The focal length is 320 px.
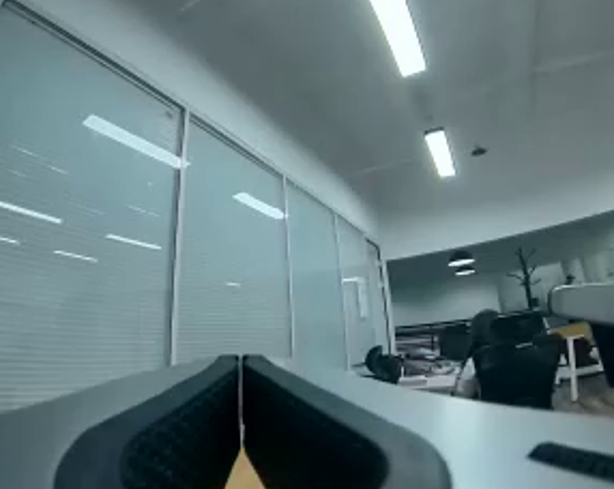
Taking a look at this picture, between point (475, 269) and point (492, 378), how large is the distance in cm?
460.6

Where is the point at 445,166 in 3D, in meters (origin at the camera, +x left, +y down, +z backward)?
(-1.603, -0.859, -3.613)

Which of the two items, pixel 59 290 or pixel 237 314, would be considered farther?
pixel 237 314

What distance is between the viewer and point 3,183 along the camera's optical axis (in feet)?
2.45

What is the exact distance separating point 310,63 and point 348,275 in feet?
7.13

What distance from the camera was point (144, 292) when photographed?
4.116ft

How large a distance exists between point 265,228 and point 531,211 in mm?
3989

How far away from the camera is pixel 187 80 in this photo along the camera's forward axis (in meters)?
1.63

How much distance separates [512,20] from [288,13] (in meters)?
2.18

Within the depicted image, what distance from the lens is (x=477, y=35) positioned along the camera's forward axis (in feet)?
8.83

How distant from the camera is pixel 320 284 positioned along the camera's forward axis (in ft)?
9.36

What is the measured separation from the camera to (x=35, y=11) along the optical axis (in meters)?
0.79

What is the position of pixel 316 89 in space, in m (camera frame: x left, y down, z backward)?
(-0.139, -1.574, -3.094)

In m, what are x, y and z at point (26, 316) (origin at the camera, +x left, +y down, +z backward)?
(0.872, 0.261, -0.796)

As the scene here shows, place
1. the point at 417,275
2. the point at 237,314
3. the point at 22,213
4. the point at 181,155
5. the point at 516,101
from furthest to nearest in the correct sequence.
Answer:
1. the point at 417,275
2. the point at 516,101
3. the point at 237,314
4. the point at 181,155
5. the point at 22,213

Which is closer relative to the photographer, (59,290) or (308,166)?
(59,290)

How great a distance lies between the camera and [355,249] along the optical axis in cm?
386.4

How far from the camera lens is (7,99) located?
746 mm

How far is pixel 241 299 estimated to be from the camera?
6.004 feet

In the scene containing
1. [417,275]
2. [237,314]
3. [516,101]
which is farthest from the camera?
[417,275]

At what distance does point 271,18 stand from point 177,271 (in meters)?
2.15

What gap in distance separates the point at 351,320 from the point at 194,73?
272.5cm

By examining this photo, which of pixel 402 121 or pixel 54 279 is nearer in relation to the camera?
pixel 54 279
